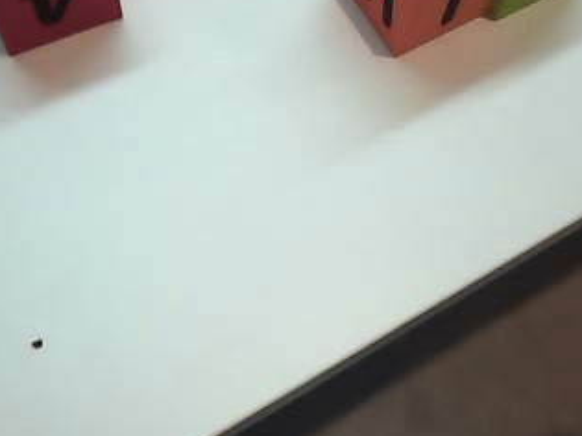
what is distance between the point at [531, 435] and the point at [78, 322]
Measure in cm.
88.5 centimeters
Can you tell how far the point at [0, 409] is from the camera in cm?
29.6 centimeters
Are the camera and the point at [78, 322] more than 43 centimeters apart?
No
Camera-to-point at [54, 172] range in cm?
33.4 centimeters
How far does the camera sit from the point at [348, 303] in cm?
32.0 centimeters
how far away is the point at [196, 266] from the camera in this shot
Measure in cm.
32.3 centimeters
